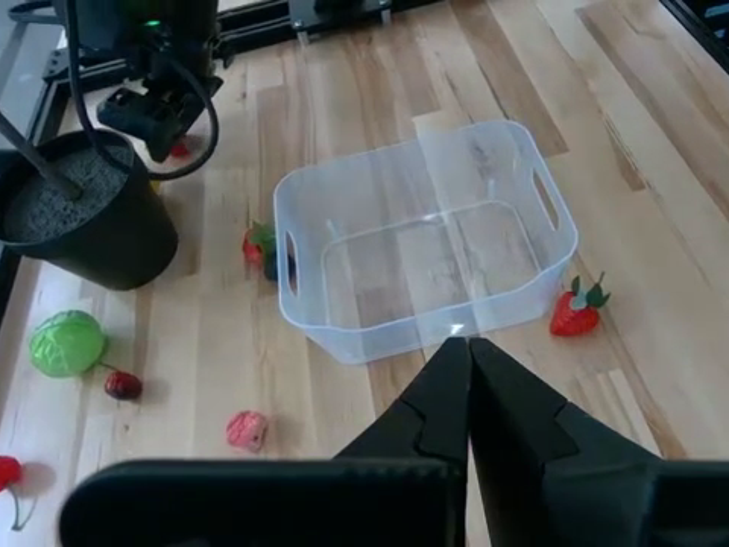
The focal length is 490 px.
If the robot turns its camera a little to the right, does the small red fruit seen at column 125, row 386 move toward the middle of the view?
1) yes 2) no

2

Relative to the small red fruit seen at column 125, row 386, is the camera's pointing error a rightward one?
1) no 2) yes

2

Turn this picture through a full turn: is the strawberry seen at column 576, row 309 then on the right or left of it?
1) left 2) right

2

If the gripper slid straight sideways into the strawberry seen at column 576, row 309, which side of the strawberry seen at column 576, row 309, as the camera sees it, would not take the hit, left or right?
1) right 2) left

1

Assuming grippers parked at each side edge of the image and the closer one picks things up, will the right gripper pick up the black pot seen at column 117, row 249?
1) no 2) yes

1

